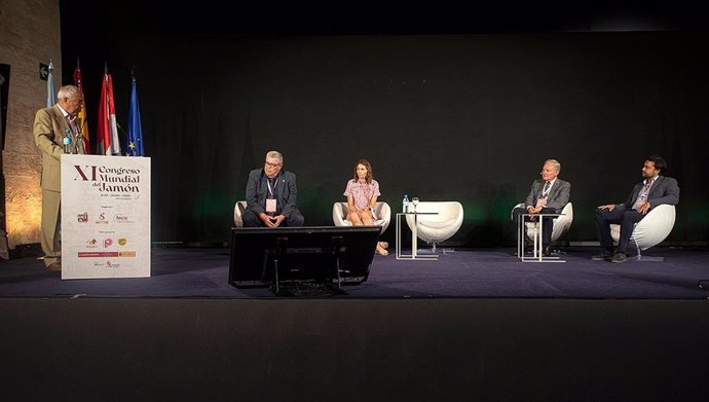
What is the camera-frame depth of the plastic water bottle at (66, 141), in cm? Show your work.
Edges: (67, 129), (67, 153)
Physical span parallel to the image plane ~ 19.3 cm
Span in pixels = 153 - 129 = 24 px
Focal length ~ 600 px
Distance from the camera = focal length * physical span / span in pixels = 600 * 19.3 / 24 = 482.5 cm
